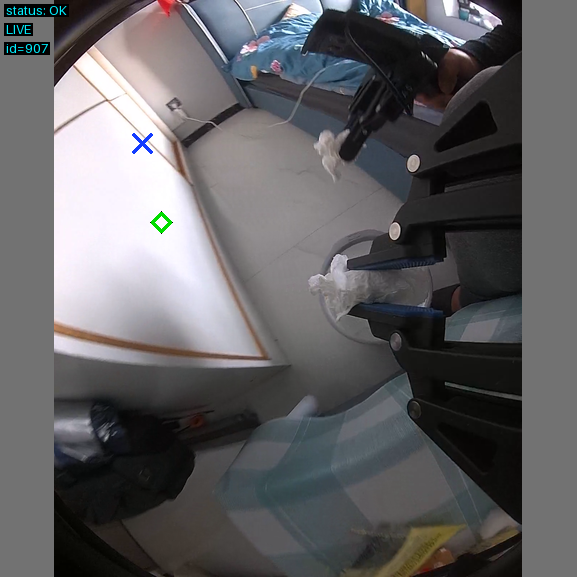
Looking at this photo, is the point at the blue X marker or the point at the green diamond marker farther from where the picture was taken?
the point at the blue X marker

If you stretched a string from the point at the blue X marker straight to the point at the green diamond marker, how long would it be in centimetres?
40.4 cm

